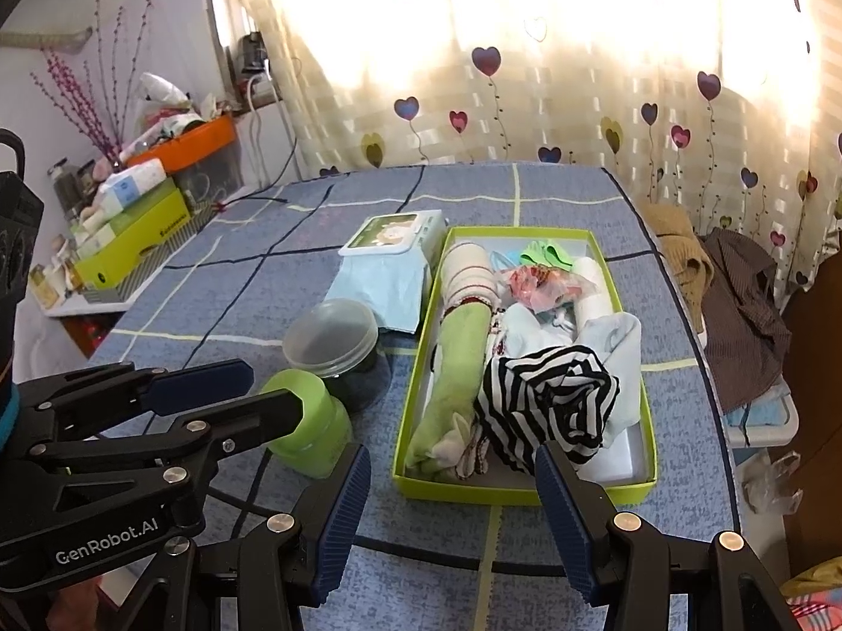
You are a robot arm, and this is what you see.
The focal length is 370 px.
In reality, the green towel @ (463, 334) is 0.027 m wide.
In the real scene, the green towel @ (463, 334) and the black-and-white striped garment @ (557, 394) are separated by 0.070 m, point to point.
The longest visible dimension of the green towel @ (463, 334) is 0.112 m.
The lime-green box @ (506, 239) has a depth from the camera of 0.384 m.
The picture puts the green cup at a depth of 0.210 m.
